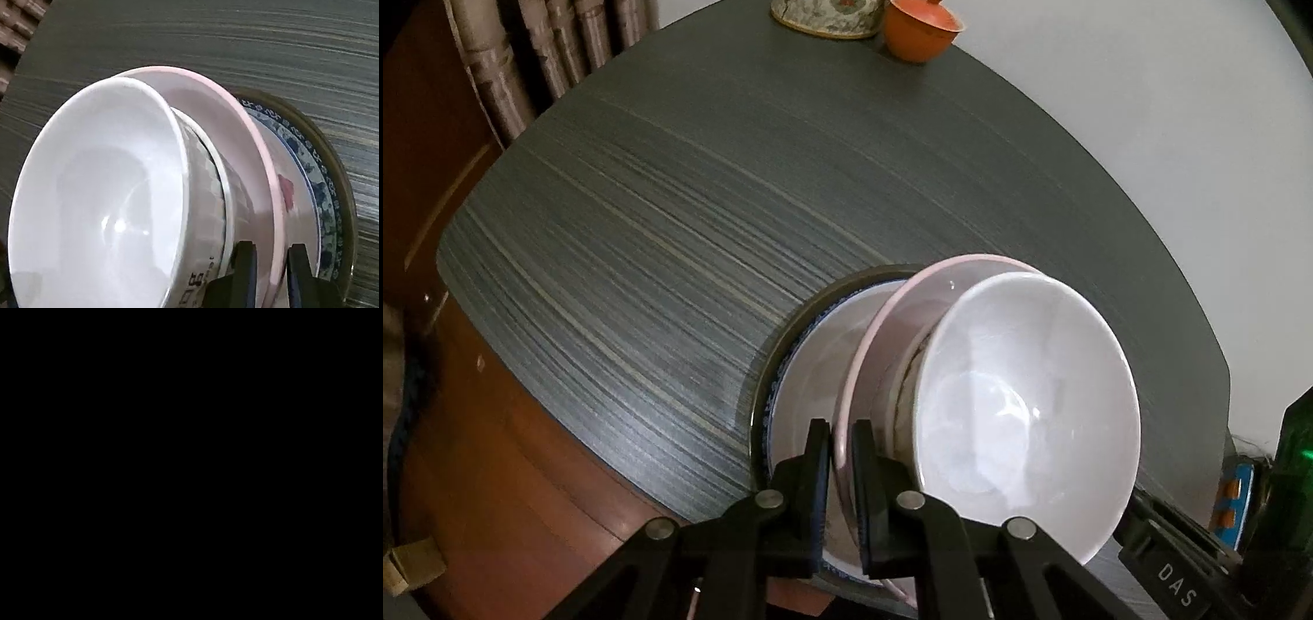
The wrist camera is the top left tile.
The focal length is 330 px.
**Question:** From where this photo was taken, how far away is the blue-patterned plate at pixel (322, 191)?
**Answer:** It's 16.8 cm away.

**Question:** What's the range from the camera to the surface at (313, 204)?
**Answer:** 16.8 cm from the camera.

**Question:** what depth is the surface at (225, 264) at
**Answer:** About 10.6 cm.

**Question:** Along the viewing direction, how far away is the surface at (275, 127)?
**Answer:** About 19.1 cm.

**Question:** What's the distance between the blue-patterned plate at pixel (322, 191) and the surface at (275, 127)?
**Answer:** Roughly 4.8 cm in a straight line.

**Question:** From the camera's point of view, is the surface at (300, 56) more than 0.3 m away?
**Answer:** No.

